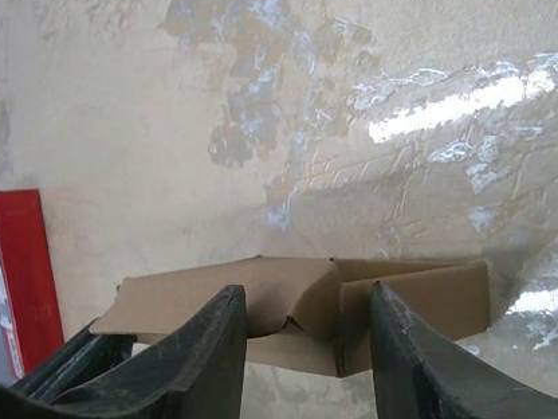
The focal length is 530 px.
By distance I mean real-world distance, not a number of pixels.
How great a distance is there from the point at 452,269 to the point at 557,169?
48 millimetres

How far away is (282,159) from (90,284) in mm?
266

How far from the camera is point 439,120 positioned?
7.89 inches

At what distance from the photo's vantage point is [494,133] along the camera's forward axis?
18.6cm

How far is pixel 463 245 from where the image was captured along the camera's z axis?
19.9 cm

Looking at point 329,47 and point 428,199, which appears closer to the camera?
point 428,199

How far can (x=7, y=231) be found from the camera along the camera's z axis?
495 mm

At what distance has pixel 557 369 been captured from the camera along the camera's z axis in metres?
0.18

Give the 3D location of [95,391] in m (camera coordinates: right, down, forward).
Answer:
(-0.026, 0.026, 0.076)

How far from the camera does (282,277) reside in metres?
0.15

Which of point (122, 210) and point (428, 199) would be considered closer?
point (428, 199)

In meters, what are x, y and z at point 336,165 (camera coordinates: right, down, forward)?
(0.026, -0.020, 0.242)

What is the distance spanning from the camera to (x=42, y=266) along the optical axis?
0.51 m

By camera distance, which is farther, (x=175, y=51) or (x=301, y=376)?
(x=175, y=51)

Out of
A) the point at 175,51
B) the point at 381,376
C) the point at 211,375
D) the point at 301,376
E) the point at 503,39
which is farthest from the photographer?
the point at 175,51

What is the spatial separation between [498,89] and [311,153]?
0.09 m

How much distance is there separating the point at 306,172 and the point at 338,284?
116 mm

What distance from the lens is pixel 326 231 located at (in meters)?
0.25

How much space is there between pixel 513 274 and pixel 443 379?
0.12m

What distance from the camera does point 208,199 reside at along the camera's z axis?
0.32m

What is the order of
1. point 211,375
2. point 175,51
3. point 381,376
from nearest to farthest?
point 211,375
point 381,376
point 175,51

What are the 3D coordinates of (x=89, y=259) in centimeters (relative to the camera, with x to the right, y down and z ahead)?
(-16.0, 4.3, 45.4)

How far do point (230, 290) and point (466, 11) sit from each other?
0.432ft
